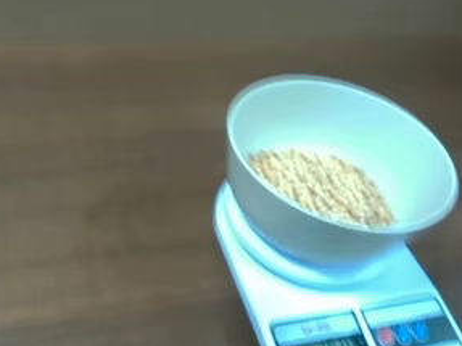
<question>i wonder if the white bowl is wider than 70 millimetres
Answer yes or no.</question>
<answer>yes</answer>
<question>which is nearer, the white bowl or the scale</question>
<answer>The scale sits closer.</answer>
